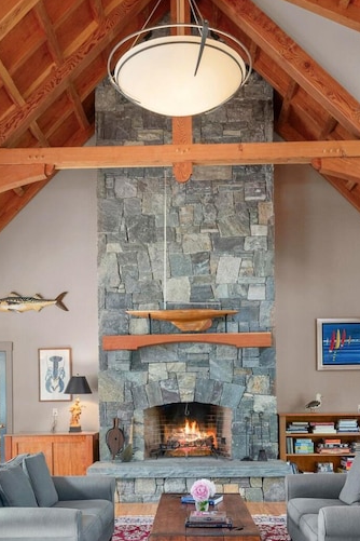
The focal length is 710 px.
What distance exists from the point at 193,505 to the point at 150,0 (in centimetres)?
617

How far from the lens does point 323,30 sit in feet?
25.4

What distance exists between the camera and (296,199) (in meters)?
10.4

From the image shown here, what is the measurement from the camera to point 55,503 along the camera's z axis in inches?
224

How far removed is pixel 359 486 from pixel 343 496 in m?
0.26

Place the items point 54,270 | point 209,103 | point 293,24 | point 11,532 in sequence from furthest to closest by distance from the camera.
point 54,270 → point 293,24 → point 209,103 → point 11,532

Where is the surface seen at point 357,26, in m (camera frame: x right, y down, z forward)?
(1.86, -2.55, 7.61)

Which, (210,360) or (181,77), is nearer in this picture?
(181,77)

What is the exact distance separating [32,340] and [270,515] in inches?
179

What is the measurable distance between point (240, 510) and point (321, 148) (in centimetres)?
414

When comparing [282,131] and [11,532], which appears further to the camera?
[282,131]

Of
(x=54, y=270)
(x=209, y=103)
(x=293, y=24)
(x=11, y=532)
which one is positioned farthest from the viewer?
(x=54, y=270)

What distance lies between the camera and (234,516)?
5.06 m

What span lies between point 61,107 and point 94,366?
360cm

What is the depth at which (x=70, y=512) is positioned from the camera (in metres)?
4.41

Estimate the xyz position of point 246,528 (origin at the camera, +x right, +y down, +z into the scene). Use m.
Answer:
(0.44, 1.72, 4.69)

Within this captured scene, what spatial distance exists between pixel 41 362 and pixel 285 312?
3585mm

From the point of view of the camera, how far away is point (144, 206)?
9.16 metres

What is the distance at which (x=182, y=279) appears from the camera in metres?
9.02

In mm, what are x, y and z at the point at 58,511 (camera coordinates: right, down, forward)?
(-758, 1503, 4408)

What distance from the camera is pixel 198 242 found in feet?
29.8

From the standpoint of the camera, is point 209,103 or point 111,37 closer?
point 209,103

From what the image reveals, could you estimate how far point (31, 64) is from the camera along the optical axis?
25.6 feet
